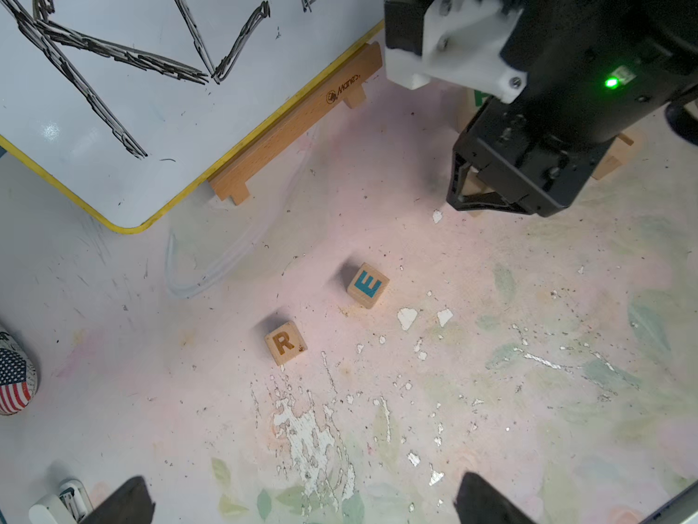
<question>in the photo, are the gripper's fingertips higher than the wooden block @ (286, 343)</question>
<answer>no</answer>
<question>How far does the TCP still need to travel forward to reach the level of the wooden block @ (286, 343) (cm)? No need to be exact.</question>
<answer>18 cm</answer>
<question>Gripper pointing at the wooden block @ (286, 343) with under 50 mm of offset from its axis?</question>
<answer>no</answer>
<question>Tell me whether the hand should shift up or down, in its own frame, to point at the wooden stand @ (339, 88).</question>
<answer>up</answer>
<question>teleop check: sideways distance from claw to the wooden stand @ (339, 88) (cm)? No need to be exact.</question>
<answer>3 cm to the right</answer>
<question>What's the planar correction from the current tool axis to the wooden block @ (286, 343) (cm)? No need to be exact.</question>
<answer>2 cm to the left; 8 cm down</answer>
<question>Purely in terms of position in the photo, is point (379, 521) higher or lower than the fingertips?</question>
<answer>lower</answer>
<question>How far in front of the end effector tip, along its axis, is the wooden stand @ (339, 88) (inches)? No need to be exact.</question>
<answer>11 in</answer>
